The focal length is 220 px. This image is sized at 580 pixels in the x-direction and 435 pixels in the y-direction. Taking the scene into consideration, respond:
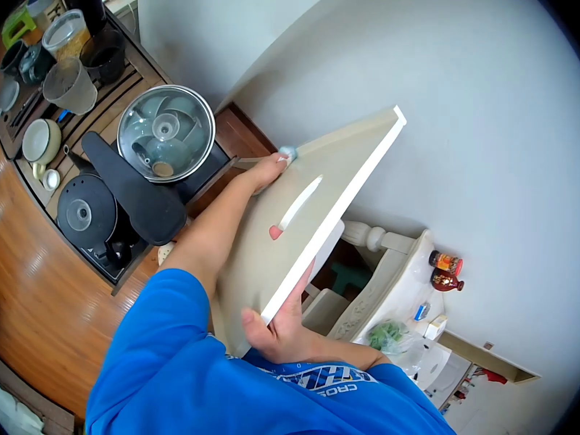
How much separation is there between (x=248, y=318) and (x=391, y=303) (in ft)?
2.128

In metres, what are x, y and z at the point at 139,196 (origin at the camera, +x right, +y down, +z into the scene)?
(-0.159, -0.023, 0.198)

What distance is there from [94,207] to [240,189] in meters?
0.233

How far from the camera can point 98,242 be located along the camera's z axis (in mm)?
220

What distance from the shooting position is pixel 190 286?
0.204m

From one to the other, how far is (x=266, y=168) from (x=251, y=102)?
2.057 feet

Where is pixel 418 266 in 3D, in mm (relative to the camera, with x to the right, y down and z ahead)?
(478, 175, 710)

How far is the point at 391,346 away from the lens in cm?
55.6

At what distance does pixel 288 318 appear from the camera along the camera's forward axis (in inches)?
7.79

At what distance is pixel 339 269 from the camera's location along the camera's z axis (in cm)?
155.6

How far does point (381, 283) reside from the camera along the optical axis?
0.713 metres

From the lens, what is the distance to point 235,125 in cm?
104.6

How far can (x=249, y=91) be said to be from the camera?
807 millimetres

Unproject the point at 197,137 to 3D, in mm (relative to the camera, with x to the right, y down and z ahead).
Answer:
(-149, -132, 326)

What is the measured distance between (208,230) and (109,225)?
0.480 ft

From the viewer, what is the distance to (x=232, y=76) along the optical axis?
19.70 inches
